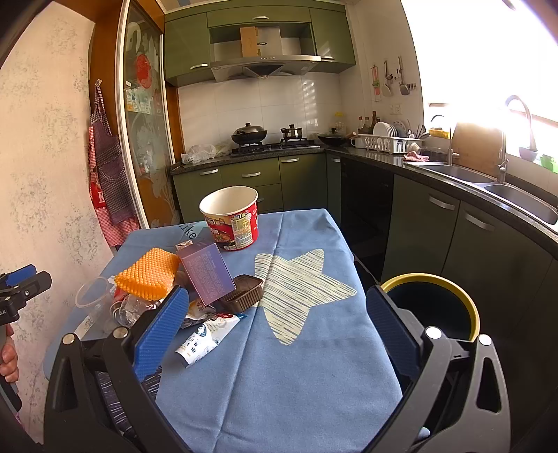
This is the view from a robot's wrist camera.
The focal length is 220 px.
Could you check if the surface at x=355, y=78 is closer to the camera than 0.8 m? Write 1 for yes and 0 for no.
Answer: 0
how far between the surface at x=258, y=320 and the surface at x=370, y=212
I need it in m. Round it. Tell me briefly.
Answer: Roughly 1.08 m in a straight line.
Between the surface at x=333, y=200 and the surface at x=357, y=339, which is further from where the shot was taken? Answer in a sentence.
Answer: The farther one is the surface at x=333, y=200.
Hey, which is nearer the camera, the surface at x=316, y=237 or the surface at x=177, y=149? Answer in a sentence.
Answer: The surface at x=316, y=237 sits closer.
delta depth the surface at x=370, y=212 vs the surface at x=258, y=320? I need it in m. Round it. Answer in a sentence.
Answer: The surface at x=370, y=212 is 0.89 m farther back.
